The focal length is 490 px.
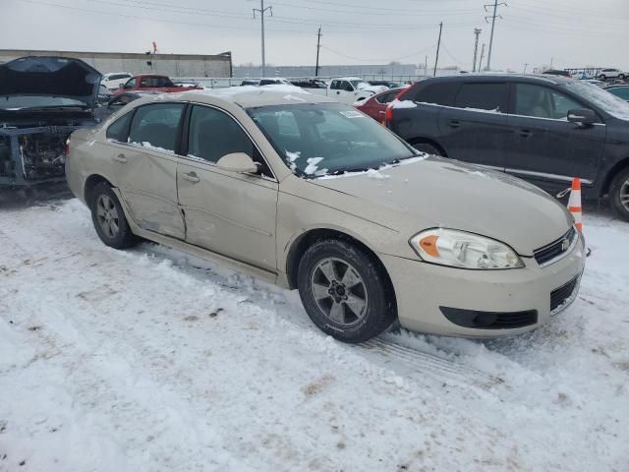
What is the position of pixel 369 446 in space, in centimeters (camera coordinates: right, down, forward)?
(26, 102, 236)

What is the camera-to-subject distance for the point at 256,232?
352cm

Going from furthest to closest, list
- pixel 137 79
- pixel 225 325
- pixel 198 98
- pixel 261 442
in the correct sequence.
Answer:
pixel 137 79 → pixel 198 98 → pixel 225 325 → pixel 261 442

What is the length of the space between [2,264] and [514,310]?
14.5 ft

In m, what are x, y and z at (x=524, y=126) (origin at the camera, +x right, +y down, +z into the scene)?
(2.72, -1.42, 6.34)

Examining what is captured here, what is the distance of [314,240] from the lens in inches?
130

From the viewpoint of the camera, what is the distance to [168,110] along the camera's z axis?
14.2 ft

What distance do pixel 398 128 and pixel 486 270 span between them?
4.97 metres

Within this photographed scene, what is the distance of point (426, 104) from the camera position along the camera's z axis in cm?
720

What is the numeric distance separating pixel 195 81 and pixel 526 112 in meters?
31.9

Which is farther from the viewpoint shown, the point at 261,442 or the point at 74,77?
the point at 74,77

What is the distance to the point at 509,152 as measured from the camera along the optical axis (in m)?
6.48

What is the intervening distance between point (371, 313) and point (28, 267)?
3318 millimetres

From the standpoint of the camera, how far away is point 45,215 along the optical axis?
243 inches

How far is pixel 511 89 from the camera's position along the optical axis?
21.4 feet

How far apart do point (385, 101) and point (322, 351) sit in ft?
39.5

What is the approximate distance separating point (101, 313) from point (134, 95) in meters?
13.5

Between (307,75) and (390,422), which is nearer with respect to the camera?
(390,422)

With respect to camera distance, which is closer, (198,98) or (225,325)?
(225,325)

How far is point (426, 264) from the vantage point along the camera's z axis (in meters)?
2.77

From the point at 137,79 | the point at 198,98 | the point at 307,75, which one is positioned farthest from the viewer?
the point at 307,75

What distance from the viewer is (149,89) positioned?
18.9 m

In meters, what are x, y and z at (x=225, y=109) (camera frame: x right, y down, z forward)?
(-0.70, -0.99, 3.84)
